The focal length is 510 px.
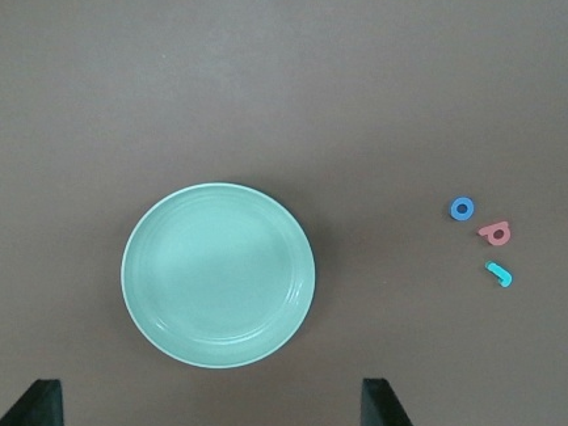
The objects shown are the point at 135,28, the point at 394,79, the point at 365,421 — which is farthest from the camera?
the point at 394,79

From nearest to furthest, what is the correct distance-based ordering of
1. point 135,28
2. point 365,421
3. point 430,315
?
point 365,421
point 135,28
point 430,315

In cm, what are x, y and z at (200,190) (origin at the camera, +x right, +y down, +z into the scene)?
(-8.5, -2.3, 50.9)

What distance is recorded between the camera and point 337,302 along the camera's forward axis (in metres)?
0.563

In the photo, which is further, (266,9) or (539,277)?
(539,277)

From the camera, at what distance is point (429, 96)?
1.731 ft

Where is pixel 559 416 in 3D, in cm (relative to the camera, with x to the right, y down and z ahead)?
(31.7, 23.5, 61.6)

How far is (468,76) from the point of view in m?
0.527

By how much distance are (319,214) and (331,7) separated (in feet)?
0.686

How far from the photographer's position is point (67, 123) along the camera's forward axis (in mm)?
498

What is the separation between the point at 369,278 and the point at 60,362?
1.152ft

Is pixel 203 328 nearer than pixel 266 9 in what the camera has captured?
No

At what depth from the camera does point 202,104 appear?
19.97 inches

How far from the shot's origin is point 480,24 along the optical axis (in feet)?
1.699

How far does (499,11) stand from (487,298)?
302mm

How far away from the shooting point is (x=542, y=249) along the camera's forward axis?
1.879ft

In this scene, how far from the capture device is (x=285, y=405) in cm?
58.2

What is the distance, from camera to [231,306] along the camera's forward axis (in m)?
0.546

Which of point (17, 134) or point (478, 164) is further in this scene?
point (478, 164)

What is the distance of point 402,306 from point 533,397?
19.5 cm

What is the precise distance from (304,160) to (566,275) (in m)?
0.317

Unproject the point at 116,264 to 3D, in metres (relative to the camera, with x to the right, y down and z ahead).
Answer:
(-0.179, 0.054, 0.531)

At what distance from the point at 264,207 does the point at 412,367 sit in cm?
25.2
